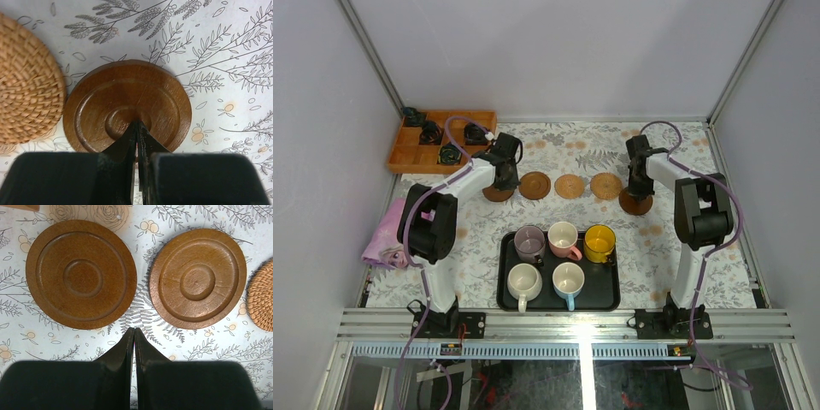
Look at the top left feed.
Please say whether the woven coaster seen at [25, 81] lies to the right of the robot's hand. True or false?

False.

